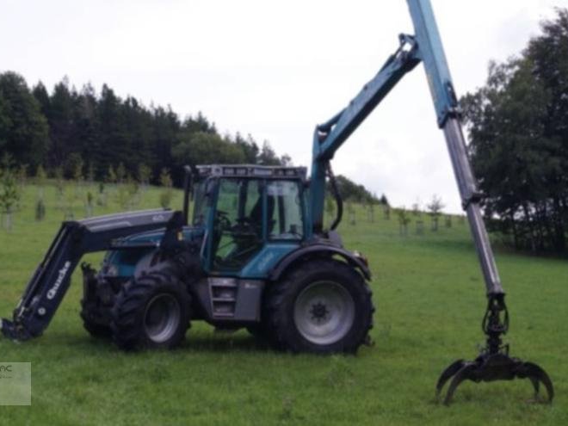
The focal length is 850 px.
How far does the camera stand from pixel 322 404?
8422mm

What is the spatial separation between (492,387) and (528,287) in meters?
14.9

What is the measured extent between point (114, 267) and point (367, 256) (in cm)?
2265

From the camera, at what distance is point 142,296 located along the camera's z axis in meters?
10.4

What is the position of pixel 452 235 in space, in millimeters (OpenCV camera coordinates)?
(9931, 1321, 50626)

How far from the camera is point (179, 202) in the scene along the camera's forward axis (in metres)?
57.0

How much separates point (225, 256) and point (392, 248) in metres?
27.3

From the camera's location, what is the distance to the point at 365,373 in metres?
10.1

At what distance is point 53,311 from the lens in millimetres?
11041

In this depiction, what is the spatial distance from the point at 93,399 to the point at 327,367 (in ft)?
10.5

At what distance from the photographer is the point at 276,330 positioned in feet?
36.6

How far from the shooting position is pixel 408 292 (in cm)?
2107

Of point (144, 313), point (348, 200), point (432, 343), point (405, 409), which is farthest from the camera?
point (348, 200)

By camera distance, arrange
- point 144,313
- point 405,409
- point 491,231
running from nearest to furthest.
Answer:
point 405,409, point 144,313, point 491,231

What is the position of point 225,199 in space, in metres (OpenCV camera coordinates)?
(-0.80, -0.19, 11.64)

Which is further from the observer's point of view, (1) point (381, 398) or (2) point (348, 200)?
(2) point (348, 200)

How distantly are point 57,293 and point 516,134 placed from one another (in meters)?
32.4

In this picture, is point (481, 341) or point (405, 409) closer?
point (405, 409)

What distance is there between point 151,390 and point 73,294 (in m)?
9.44

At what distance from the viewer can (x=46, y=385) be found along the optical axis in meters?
8.78

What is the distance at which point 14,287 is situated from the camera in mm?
18552

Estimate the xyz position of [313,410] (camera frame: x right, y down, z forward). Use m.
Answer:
(0.28, 1.89, 8.21)

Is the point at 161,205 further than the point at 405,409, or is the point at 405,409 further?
the point at 161,205
